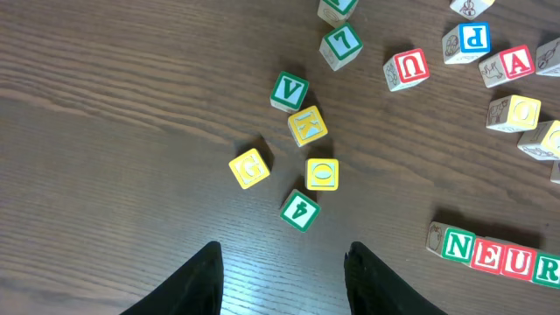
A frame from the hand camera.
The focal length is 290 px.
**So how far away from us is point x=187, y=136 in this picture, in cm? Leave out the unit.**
30.3

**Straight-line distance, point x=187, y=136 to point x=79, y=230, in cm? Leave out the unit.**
15.3

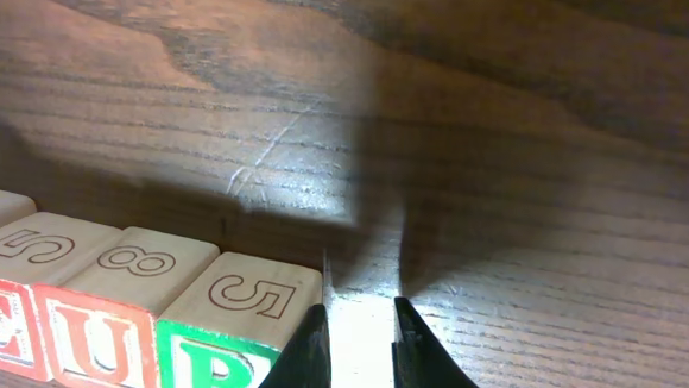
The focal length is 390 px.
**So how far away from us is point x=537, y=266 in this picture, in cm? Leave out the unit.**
9.3

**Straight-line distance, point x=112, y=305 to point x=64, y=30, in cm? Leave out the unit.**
6.9

